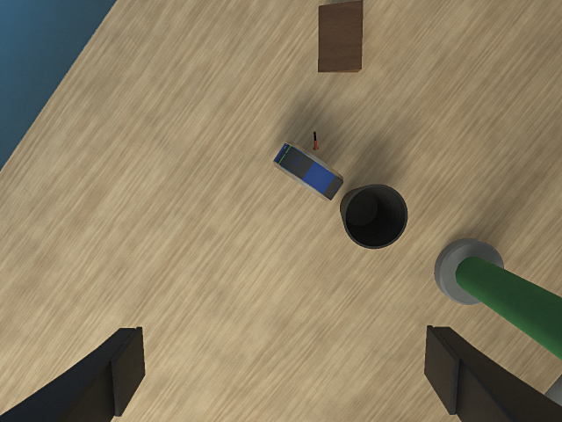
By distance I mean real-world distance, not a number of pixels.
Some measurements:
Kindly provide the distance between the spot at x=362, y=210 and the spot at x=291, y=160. about 141 mm
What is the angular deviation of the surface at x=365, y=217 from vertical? about 89°
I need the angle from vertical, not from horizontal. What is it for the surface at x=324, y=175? about 73°
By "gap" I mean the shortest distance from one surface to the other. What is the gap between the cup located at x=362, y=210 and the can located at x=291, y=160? about 14 mm
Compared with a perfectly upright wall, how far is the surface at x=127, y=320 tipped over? about 90°
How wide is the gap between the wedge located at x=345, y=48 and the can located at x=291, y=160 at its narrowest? about 99 mm
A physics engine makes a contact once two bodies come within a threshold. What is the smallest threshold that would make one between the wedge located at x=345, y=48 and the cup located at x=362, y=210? about 143 mm
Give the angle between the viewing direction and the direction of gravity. about 9°
